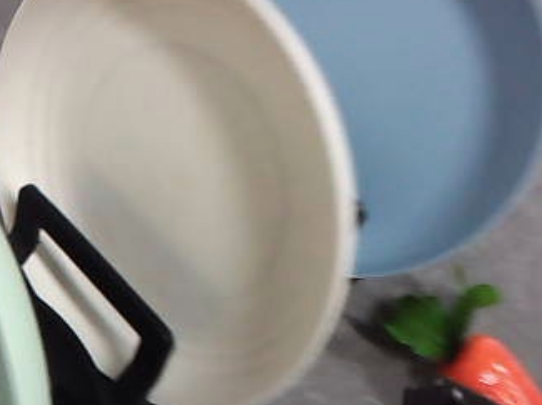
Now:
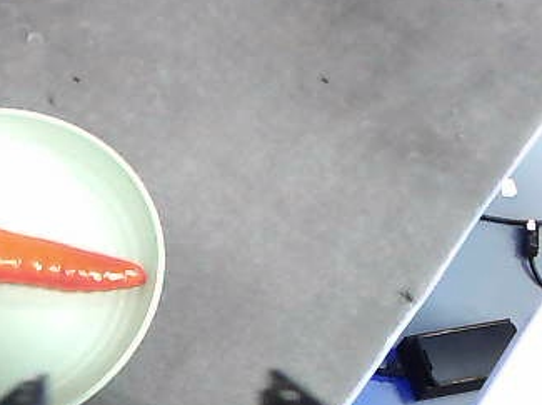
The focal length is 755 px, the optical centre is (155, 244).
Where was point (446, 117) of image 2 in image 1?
out of view
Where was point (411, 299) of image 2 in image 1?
out of view
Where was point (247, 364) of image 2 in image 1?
out of view
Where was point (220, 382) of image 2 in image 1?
out of view
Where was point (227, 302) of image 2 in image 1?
out of view
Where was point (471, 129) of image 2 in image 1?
out of view
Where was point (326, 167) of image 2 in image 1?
out of view
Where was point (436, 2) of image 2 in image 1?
out of view
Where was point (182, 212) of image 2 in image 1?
out of view
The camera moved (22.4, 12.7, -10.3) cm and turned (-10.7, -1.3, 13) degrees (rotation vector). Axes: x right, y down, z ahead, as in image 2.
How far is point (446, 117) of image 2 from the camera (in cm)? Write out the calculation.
Same point in image 1: out of view, so can't triangulate
Estimated depth: about 49.2 cm
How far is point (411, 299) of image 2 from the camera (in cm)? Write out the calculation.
Same point in image 1: out of view, so can't triangulate
Estimated depth: about 42.4 cm
